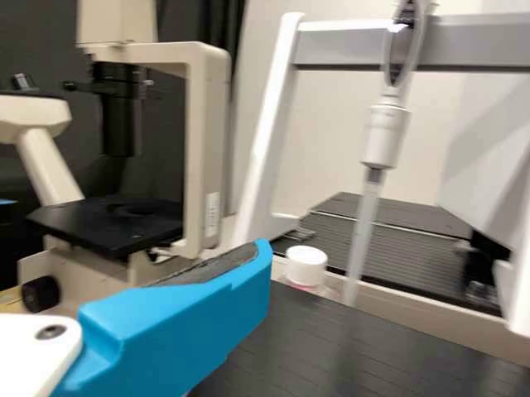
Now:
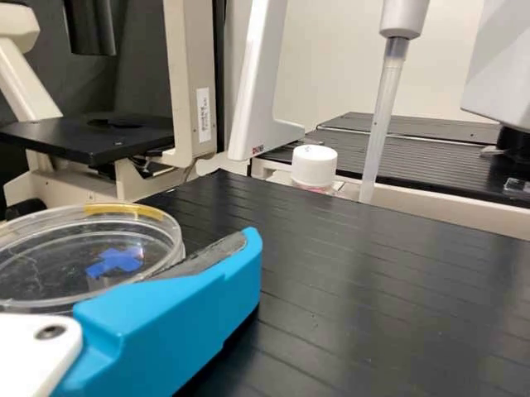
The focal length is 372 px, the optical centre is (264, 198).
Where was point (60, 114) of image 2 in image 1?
[82, 197]
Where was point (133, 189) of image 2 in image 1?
[144, 275]
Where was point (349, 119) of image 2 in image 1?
[339, 202]
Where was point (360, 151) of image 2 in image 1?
[347, 244]
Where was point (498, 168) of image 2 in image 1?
[469, 267]
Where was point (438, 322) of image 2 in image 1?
out of view
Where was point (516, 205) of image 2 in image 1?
[482, 311]
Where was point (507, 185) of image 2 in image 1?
[472, 292]
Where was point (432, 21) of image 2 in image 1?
[414, 117]
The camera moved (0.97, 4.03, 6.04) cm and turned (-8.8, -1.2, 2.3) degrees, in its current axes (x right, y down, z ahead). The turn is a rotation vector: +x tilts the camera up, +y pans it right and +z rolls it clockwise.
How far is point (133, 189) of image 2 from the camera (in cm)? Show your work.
In image 1: (144, 275)
Lens distortion: small
Corrected for the turn = (144, 275) rotated by (8.8, 1.2, -2.3) degrees = (157, 221)
Shift in y = 221 − 189 = 32 px
Pixels from centre = 221 − 198 = 23 px
Depth = (focal length × move down − pixels from centre × move ahead) / shift = (372 × 4.03 − 23 × 6.04) / 32 = (1499.16 − 138.92) / 32 = 1360.24 / 32 = 42.5 cm
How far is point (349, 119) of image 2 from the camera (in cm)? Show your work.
In image 1: (339, 202)
Lens distortion: small
Corrected for the turn = (339, 202) rotated by (8.8, 1.2, -2.3) degrees = (347, 141)
Shift in y = 141 − 119 = 22 px
Pixels from centre = 141 − 198 = -57 px
Depth = (focal length × move down − pixels from centre × move ahead) / shift = (372 × 4.03 − (-57) × 6.04) / 22 = (1499.16 − (-344.28)) / 22 = 1843.44 / 22 = 83.8 cm
